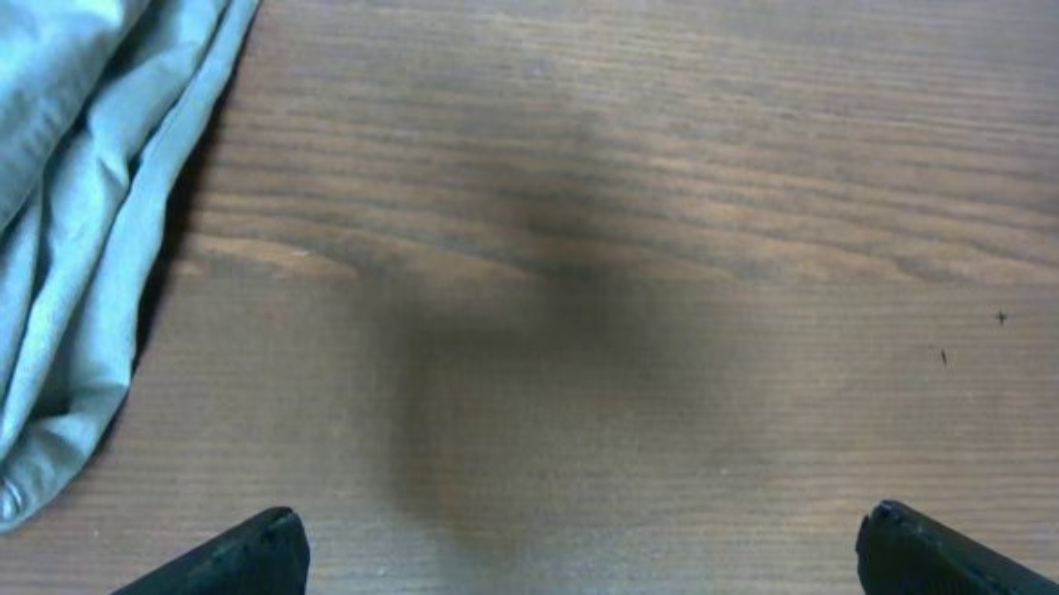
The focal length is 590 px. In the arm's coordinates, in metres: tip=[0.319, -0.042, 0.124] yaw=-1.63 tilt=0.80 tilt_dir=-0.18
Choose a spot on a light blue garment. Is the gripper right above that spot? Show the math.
Light blue garment: pixel (115, 64)
Spot straight below the gripper: (535, 532)
Gap right in the image ≈ -0.169 m
Gap up in the image ≈ 0.165 m
Image right, in the arm's axes = (cos(yaw), sin(yaw)) = (cos(-1.63), sin(-1.63)) = (-0.059, -0.998)
Image up, in the arm's axes = (-sin(yaw), cos(yaw)) = (0.998, -0.059)
Move = gap right · image right + gap up · image up = -0.169 · (-0.059, -0.998) + 0.165 · (0.998, -0.059) = (0.175, 0.159) m
New position = tip + move = (0.319, -0.042) + (0.175, 0.159) = (0.494, 0.117) m
Distance to move = √(0.175² + 0.159²) = 0.236 m
Lined up (within 0.02 m)? 0.236 ≥ 0.02, so no
